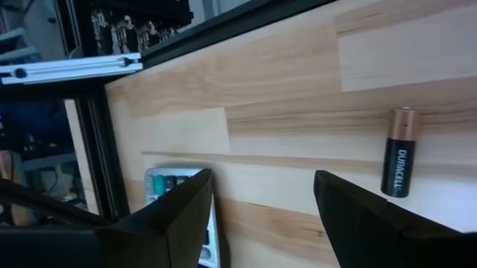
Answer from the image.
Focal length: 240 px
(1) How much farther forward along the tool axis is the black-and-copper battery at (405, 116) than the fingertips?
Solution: approximately 2.1 cm
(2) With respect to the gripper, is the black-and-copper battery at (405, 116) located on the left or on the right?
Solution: right
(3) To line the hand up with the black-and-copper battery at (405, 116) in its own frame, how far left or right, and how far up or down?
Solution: 7.3 cm to the right, then 2.4 cm up
